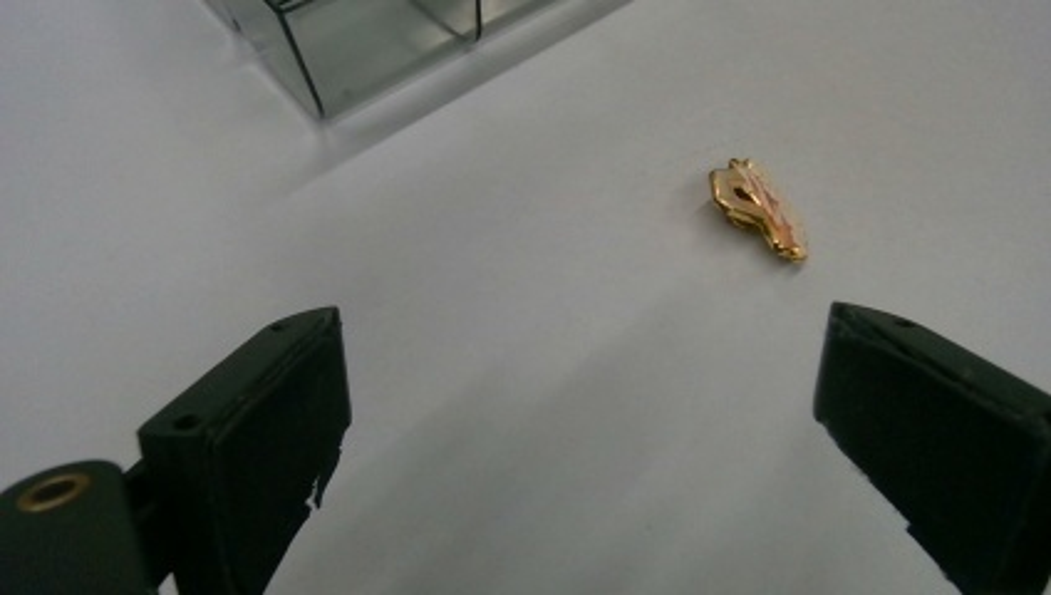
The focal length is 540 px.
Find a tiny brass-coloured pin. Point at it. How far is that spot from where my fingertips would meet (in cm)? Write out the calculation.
Where the fingertips would meet: pixel (571, 333), depth ≈ 11.4 cm
Tiny brass-coloured pin: pixel (747, 197), depth ≈ 15.6 cm
Ahead = object depth − fingertip depth = 15.6 − 11.4 = 4.2 cm
Right of the fingertips ≈ 5.5 cm
Down from the fingertips ≈ -3.7 cm
Distance = √(ahead² + right² + down²) = √(4.2² + 5.5² + (-3.7)²) = 7.8 cm
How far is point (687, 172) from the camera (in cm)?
17.0
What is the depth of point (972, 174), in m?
0.170
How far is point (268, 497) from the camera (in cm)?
6.9
